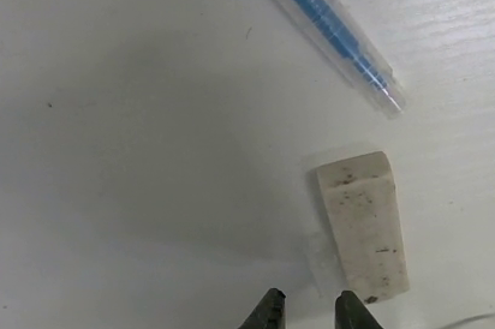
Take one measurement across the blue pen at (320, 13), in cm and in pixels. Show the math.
Actual size ≈ 1.0 cm
Edge pixels: (301, 31), (337, 0)
Apparent size = √((337 - 301)² + (31 - 0)²) = 48 px
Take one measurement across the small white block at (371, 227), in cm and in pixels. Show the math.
Actual size ≈ 2.0 cm
Edge pixels: (334, 237), (399, 221)
Apparent size = √((399 - 334)² + (237 - 221)²) = 67 px
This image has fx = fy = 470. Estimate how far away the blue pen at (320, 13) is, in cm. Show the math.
Distance from the camera = focal length · actual size / apparent size = 470 · 1.0 / 48 = 9.8 cm
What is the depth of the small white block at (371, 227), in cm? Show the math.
Distance from the camera = focal length · actual size / apparent size = 470 · 2.0 / 67 = 14.0 cm
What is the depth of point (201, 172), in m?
0.131
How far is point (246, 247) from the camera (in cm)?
15.4
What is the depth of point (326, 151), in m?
0.132
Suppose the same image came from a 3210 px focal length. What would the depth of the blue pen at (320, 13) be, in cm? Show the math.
Distance from the camera = focal length · actual size / apparent size = 3210 · 1.0 / 48 = 66.9 cm
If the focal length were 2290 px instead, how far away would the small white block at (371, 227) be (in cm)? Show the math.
Distance from the camera = focal length · actual size / apparent size = 2290 · 2.0 / 67 = 68.4 cm
